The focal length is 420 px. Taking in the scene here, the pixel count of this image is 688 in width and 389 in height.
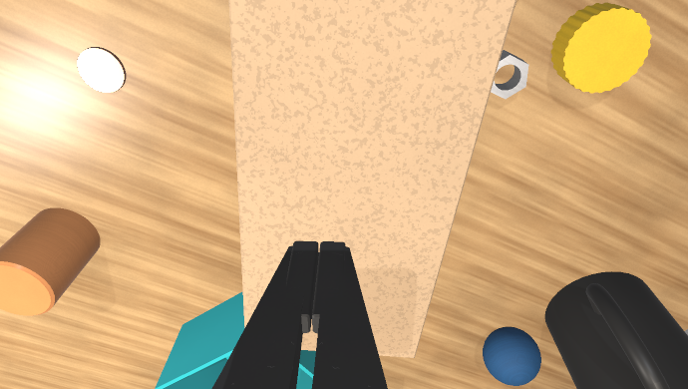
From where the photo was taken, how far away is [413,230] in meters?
0.189

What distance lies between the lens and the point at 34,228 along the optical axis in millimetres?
249

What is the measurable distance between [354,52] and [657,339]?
239 millimetres

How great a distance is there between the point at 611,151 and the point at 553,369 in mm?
201

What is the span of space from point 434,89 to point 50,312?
0.328 meters

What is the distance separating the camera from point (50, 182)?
258 millimetres

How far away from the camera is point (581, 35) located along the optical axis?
190mm

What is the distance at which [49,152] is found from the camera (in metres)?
0.247

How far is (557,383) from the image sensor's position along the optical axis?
13.95 inches

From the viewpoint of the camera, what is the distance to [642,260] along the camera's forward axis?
280mm

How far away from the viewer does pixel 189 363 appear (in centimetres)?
27.7

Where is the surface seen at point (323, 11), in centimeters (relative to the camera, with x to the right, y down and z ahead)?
(-0.7, -6.1, 14.0)

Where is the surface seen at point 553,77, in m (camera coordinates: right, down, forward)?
(0.109, -0.061, 0.215)
